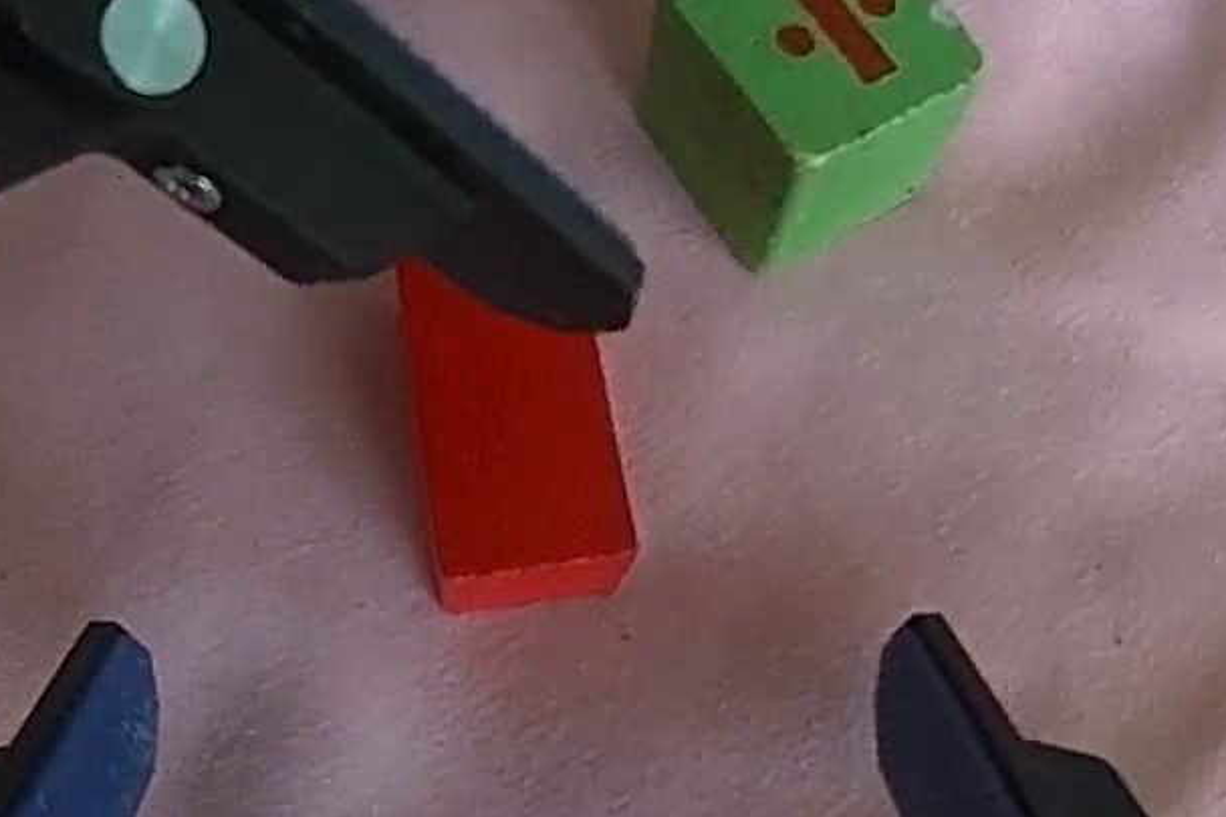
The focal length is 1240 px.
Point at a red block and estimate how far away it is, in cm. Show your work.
Location: (529, 511)
Endpoints: (419, 442), (610, 413)
Span in pixels = √((610 − 419)² + (442 − 413)²) = 193 px
Physical span ≈ 2.0 cm
Distance = focal length × physical span ÷ span in pixels = 1240 × 2.0 ÷ 193 = 12.8 cm
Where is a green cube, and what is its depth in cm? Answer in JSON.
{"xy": [809, 73], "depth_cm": 13.2}
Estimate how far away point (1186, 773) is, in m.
0.115
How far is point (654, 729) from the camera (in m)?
0.126
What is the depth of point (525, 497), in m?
0.123
